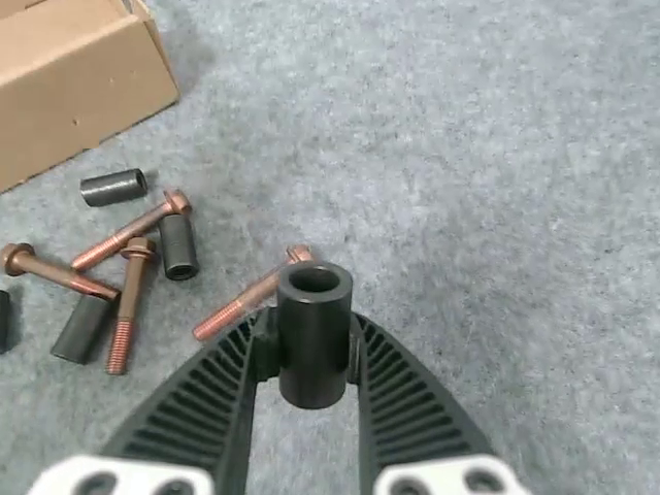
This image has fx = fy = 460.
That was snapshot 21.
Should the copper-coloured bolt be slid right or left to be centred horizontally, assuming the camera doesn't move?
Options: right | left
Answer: right
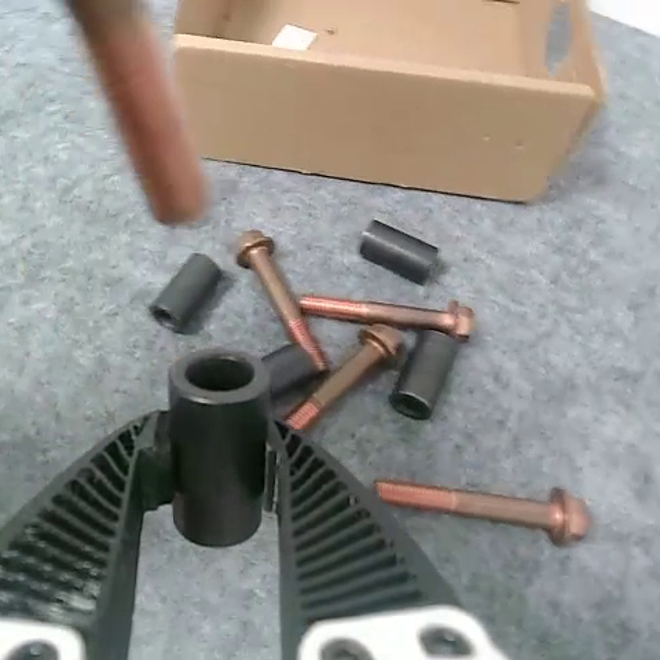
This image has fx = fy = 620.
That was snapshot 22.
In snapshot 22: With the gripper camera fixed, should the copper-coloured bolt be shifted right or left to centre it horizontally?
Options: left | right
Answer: left
